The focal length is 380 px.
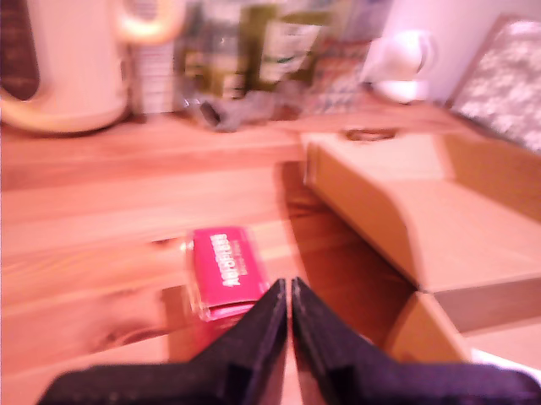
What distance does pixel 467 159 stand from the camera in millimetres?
440

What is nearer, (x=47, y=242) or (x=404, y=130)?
(x=47, y=242)

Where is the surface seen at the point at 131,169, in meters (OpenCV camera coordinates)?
(-0.152, -0.039, 0.411)

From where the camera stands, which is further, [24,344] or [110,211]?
[110,211]

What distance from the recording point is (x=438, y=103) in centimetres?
73.5

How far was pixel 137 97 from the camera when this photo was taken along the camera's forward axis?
18.54 inches

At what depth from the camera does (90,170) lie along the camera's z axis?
0.397m

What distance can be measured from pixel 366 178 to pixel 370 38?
0.294m

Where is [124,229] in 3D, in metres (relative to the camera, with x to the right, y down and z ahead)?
(-0.131, 0.021, 0.338)

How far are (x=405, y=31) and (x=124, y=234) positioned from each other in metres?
0.551

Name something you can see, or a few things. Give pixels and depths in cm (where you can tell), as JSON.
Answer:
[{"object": "cardboard box", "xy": [423, 218]}, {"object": "carton", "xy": [223, 269], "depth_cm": 22.4}]

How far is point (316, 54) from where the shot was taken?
48.3cm

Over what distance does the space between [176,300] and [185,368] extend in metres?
0.245

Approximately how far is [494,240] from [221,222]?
0.243 m

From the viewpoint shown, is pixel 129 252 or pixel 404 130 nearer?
pixel 129 252

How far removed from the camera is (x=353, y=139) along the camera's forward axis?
1.529 feet

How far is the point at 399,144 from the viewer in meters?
0.468

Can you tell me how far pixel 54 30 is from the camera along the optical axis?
344mm
